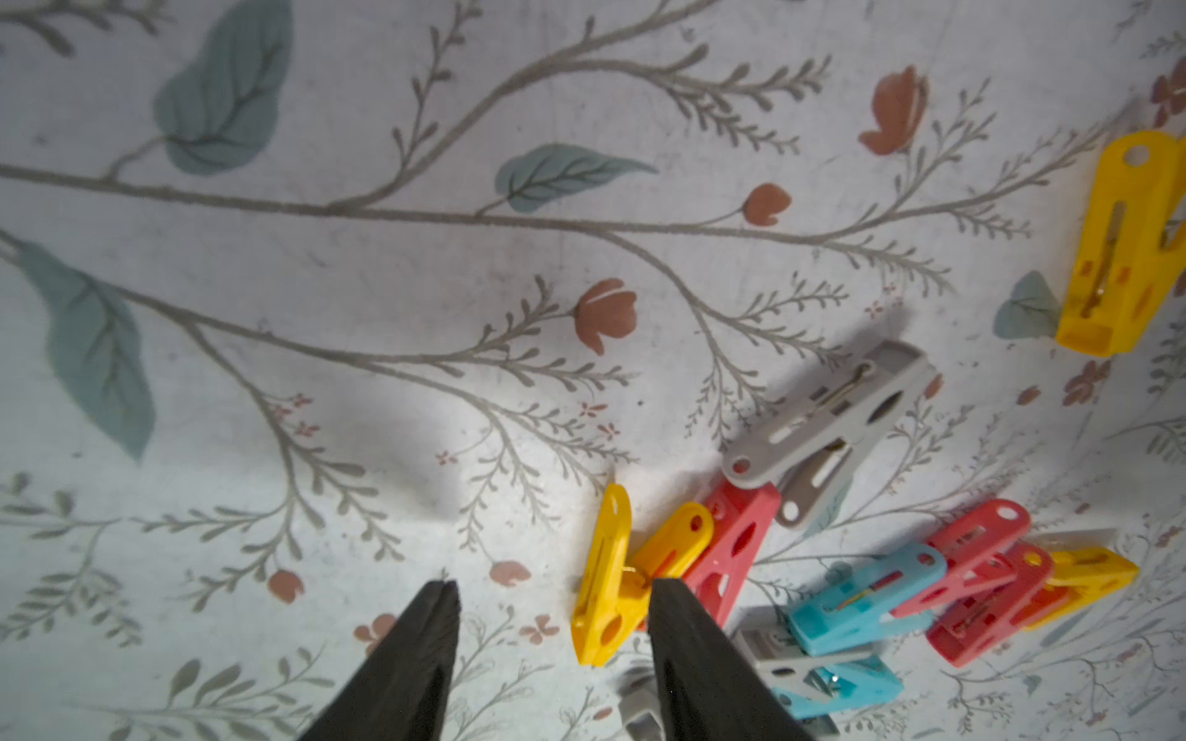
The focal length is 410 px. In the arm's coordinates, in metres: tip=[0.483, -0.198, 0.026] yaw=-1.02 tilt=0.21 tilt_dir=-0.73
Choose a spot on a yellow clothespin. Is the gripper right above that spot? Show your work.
Yellow clothespin: at (615, 588)
Going straight down, the gripper lands at: (547, 520)
Error right in the picture ≈ 0.016 m
Error up in the picture ≈ -0.011 m
Picture right, in the arm's axes = (cos(yaw), sin(yaw)) = (cos(-1.02), sin(-1.02)) = (0.523, -0.852)
Picture up, in the arm's axes = (-sin(yaw), cos(yaw)) = (0.852, 0.523)
Move = error right × picture right + error up × picture up = 0.016 × (0.523, -0.852) + (-0.011) × (0.852, 0.523) = (-0.001, -0.019) m
New position = tip + move = (0.483, -0.198) + (-0.001, -0.019) = (0.482, -0.217) m
Length of the move = √((-0.001)² + (-0.019)²) = 0.019 m
Lined up (within 0.02 m)? 0.019 < 0.02, so yes
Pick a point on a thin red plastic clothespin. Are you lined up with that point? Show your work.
Thin red plastic clothespin: at (986, 619)
Going straight down, the gripper lands at: (547, 520)
Error right in the picture ≈ 0.175 m
Error up in the picture ≈ -0.069 m
Picture right, in the arm's axes = (cos(yaw), sin(yaw)) = (cos(-1.02), sin(-1.02)) = (0.523, -0.852)
Picture up, in the arm's axes = (-sin(yaw), cos(yaw)) = (0.852, 0.523)
Move = error right × picture right + error up × picture up = 0.175 × (0.523, -0.852) + (-0.069) × (0.852, 0.523) = (0.033, -0.185) m
New position = tip + move = (0.483, -0.198) + (0.033, -0.185) = (0.516, -0.383) m
Length of the move = √(0.033² + (-0.185)²) = 0.188 m
Lined up (within 0.02 m)? 0.188 ≥ 0.02, so no
